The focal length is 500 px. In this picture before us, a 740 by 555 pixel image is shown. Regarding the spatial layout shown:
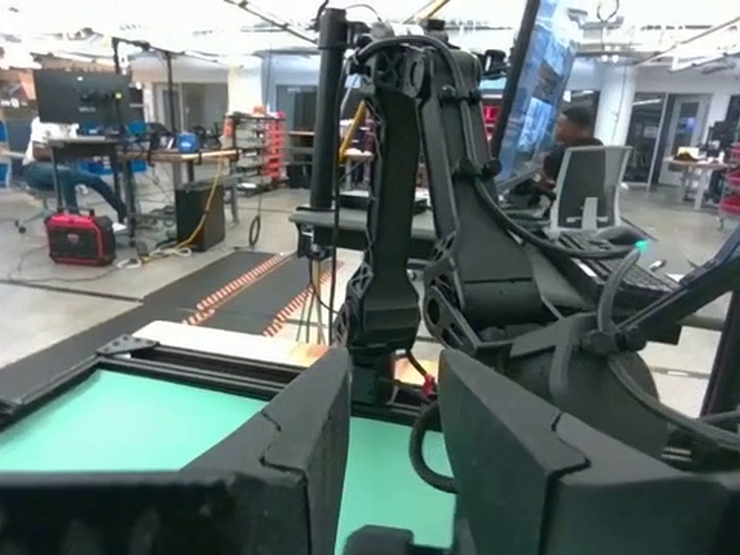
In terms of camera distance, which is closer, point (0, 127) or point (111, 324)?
point (111, 324)

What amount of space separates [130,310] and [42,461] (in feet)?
9.632

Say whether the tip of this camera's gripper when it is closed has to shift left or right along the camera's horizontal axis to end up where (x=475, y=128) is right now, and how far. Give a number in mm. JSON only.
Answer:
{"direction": "right", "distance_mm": 82}

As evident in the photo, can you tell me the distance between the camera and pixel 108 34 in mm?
5153

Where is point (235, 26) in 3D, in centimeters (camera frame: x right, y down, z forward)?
(-146.2, -271.0, 533.4)

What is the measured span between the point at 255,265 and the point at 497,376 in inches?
164.67

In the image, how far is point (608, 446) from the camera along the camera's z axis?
0.066m

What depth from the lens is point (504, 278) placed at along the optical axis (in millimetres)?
384

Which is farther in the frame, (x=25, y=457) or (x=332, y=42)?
(x=332, y=42)

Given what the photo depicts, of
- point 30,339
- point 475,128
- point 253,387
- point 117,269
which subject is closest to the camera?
point 475,128

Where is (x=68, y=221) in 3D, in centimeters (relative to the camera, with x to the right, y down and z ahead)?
(-243.9, -45.6, 392.5)

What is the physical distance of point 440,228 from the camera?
0.400 meters

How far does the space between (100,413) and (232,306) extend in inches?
110.26

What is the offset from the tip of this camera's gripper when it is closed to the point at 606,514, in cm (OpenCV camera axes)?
(1.7, 0.4, -6.0)

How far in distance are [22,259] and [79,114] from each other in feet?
4.345

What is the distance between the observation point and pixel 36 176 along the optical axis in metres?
4.333

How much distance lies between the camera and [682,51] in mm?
5149

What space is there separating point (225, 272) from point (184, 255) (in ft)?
2.082

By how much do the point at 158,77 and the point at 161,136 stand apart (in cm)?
89.3

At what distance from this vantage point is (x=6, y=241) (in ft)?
14.645

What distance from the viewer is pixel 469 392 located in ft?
0.278

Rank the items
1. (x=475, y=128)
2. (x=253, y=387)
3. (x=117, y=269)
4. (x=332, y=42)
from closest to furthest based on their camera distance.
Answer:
(x=475, y=128), (x=253, y=387), (x=332, y=42), (x=117, y=269)

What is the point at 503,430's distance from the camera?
7.2 centimetres

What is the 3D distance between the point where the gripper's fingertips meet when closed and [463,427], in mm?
24

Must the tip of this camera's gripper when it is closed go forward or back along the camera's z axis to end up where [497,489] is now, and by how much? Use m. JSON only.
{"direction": "back", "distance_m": 0.034}

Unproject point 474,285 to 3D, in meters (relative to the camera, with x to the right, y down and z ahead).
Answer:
(0.077, 0.006, 0.373)

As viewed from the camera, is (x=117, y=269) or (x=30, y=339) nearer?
(x=30, y=339)
